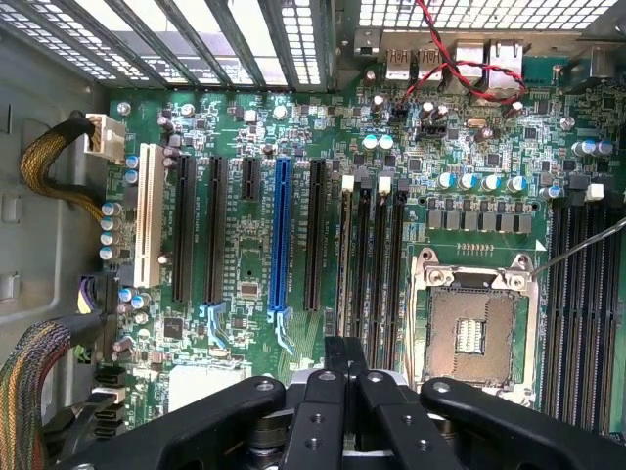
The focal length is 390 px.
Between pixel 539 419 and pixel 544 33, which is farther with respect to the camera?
pixel 544 33

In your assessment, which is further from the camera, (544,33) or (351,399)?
(544,33)

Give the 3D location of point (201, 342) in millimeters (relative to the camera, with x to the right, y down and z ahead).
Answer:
(-70, 65, 243)

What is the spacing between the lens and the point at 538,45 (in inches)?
7.98

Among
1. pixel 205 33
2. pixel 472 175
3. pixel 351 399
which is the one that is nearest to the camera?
pixel 351 399

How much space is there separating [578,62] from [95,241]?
0.997 feet

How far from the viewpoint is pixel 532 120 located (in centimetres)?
22.7

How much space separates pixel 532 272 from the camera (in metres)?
0.222

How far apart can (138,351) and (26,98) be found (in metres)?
0.155

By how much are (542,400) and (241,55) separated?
0.258m

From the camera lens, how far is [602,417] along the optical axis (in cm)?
22.3

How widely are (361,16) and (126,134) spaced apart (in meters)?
0.159

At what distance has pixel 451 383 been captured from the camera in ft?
0.352

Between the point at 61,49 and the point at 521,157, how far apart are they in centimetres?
25.9

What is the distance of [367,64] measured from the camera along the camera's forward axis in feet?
0.753

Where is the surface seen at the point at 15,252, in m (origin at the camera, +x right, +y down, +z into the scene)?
(-0.147, 0.006, 0.189)

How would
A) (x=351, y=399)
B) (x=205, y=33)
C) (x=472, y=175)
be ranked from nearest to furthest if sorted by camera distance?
1. (x=351, y=399)
2. (x=205, y=33)
3. (x=472, y=175)

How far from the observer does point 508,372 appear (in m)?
0.228

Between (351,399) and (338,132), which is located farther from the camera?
(338,132)

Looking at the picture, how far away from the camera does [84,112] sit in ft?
0.764

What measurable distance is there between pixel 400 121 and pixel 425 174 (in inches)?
1.39

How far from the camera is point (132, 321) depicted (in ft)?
0.803

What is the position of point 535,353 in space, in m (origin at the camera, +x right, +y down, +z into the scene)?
(0.133, 0.068, 0.228)
